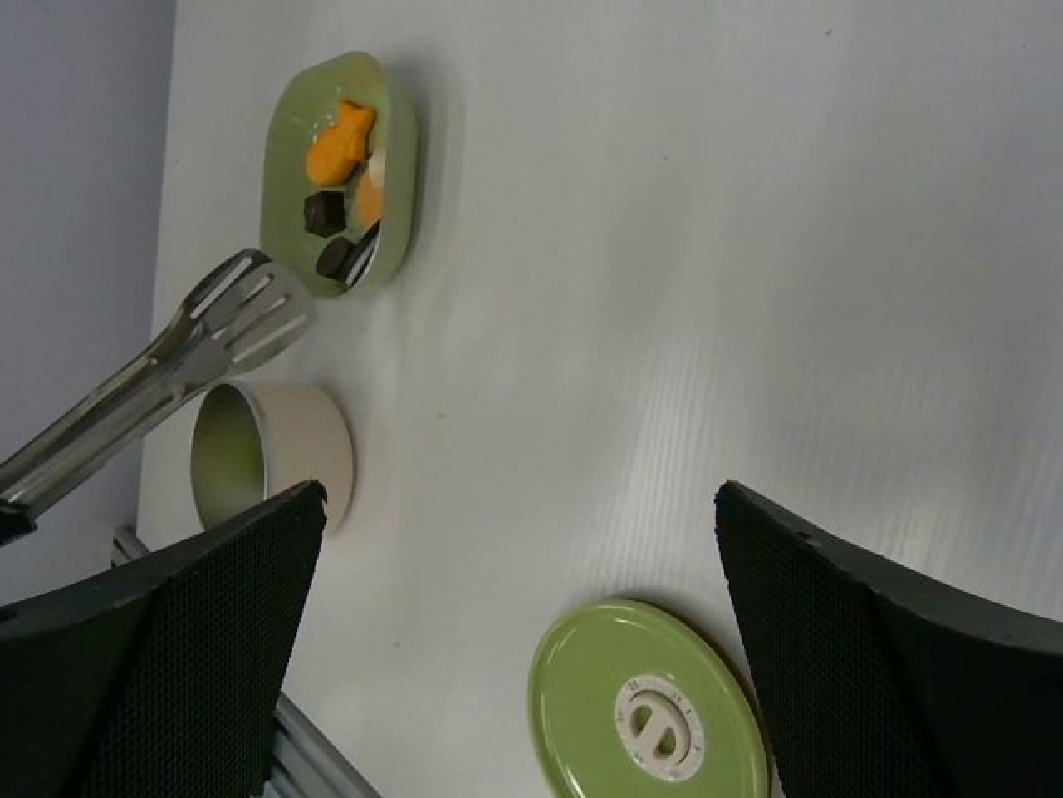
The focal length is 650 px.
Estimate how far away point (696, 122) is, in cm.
26.7
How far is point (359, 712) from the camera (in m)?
0.432
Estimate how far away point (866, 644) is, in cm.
7.9
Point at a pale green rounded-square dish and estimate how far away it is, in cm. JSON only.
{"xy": [352, 78], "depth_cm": 39.1}
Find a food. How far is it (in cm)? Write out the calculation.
Location: (341, 145)
Edge pixels: (316, 184), (367, 108)
Size in the image = sqrt((367 - 316)^2 + (184 - 108)^2) = 92 px
Actual size: about 6.2 cm
Distance from the camera = focal length * actual size / size in the image = 650 * 6.2 / 92 = 43.8 cm
